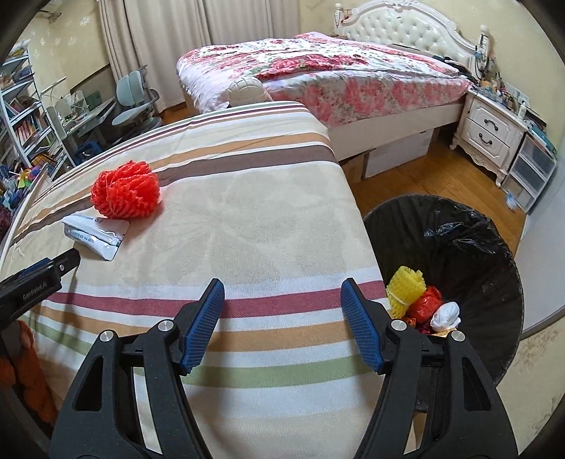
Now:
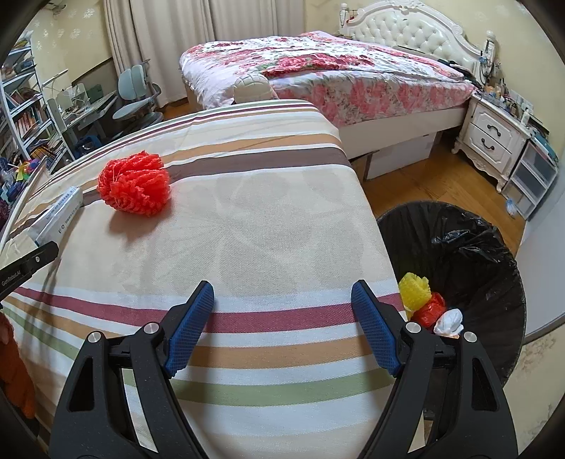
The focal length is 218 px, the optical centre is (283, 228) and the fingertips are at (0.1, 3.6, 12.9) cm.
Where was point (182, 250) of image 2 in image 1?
[176, 244]
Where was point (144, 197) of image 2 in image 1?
[138, 199]
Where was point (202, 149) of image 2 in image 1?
[197, 152]
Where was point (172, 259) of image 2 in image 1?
[167, 253]
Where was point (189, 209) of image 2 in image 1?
[183, 207]
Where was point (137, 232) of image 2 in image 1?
[135, 231]
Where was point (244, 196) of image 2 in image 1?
[234, 193]
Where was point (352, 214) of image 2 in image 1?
[335, 207]
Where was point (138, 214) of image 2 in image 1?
[134, 215]
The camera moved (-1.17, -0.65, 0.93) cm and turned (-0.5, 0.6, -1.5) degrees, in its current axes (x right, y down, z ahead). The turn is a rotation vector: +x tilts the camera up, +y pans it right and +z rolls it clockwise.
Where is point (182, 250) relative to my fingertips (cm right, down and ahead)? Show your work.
Same point in image 1: (176, 244)
Lens distortion: small
Without the rotation = (176, 244) rotated by (0.5, -0.6, 1.5) degrees = (173, 239)
Parallax in y = 239 − 250 = -11 px
Pixels from centre = 239 − 228 = 11 px
Depth = (focal length × move down − pixels from centre × move ahead) ÷ parallax = (218 × (-0.65) − 11 × 0.93) ÷ (-11) = (-141.7 − 10.23) ÷ (-11) = -151.93 ÷ (-11) = 13.8 cm
Right of the camera ≈ -6.9 cm
Down from the camera ≈ 1.5 cm
From the fingertips = (right, down, depth) − fingertips = (-6.9, 1.5, 13.8) − (0.1, 3.6, 12.9) = (-7.0, -2.1, 0.9) cm
Between the fingers? no
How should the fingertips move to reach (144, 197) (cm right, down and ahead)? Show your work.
Same point in image 1: (138, 199)
Lens distortion: too large to triangulate
Estimated depth ≈ 14.3 cm
Right of the camera ≈ -10.8 cm
Down from the camera ≈ -2.4 cm
From the fingertips = (right, down, depth) − fingertips = (-10.8, -2.4, 14.3) − (0.1, 3.6, 12.9) = (-10.9, -6.0, 1.4) cm
Between the fingers? no
